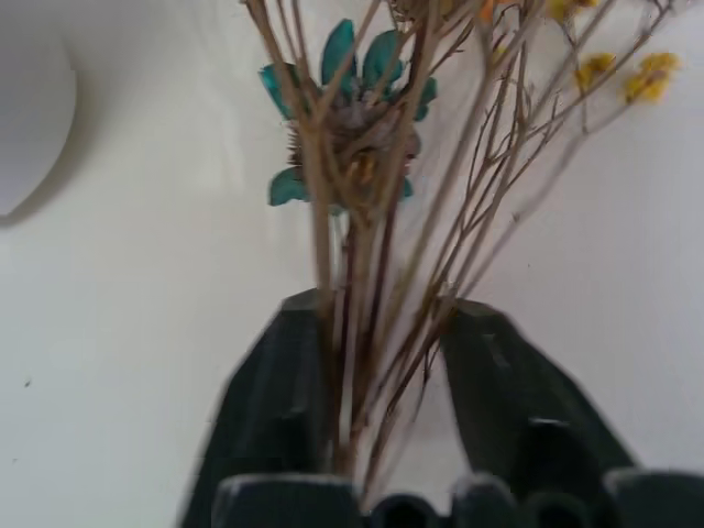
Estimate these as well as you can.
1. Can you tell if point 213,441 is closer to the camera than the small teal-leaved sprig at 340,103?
yes
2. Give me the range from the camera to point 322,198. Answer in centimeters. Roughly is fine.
Maybe 9 centimeters.
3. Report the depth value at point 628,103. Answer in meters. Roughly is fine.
Close to 0.13 meters.
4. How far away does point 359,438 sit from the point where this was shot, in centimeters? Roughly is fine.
The depth is 10 centimeters.
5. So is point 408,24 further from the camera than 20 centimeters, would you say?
no
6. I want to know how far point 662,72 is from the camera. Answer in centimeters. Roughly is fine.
Roughly 12 centimeters from the viewpoint.
